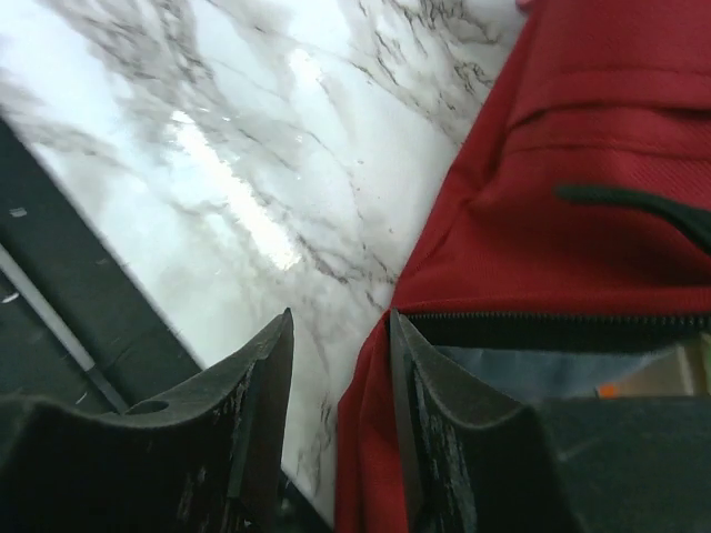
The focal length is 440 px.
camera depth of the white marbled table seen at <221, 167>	0.194 m
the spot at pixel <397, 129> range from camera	0.219 m
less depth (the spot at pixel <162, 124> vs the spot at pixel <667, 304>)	the spot at pixel <667, 304>
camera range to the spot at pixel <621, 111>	0.139 m
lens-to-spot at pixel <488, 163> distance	0.199 m
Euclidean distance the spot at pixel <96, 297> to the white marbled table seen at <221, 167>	0.075 m
